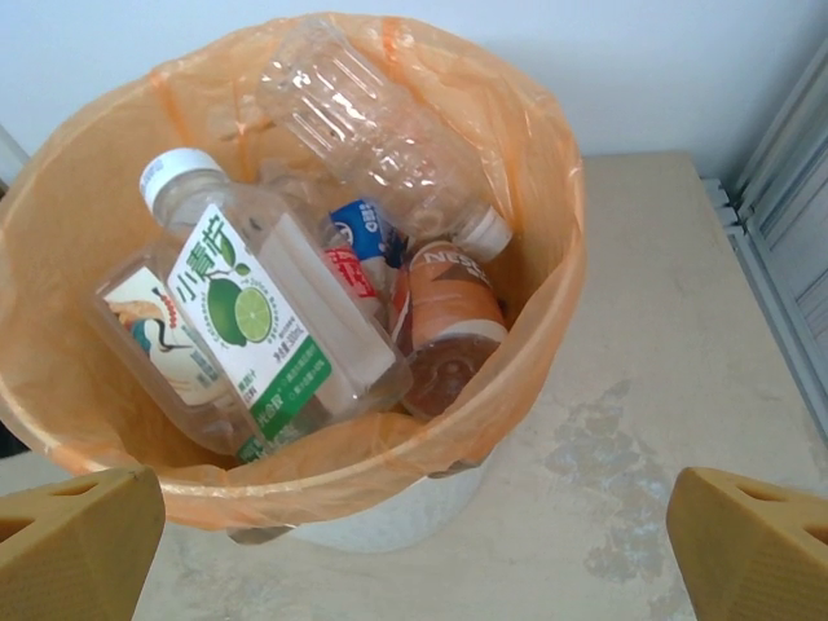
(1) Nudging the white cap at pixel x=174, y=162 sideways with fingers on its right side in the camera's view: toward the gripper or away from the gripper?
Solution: away from the gripper
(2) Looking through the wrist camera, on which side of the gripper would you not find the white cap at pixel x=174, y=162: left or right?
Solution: right
